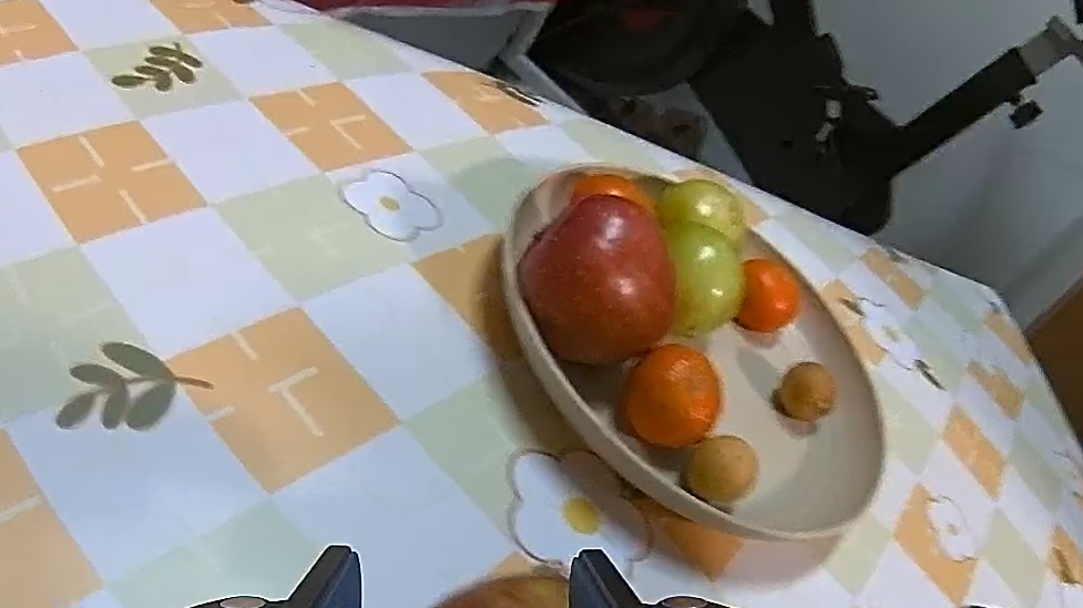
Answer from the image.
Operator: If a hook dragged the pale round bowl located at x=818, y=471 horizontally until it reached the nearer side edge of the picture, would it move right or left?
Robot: right
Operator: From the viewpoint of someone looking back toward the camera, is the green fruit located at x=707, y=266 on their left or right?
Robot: left
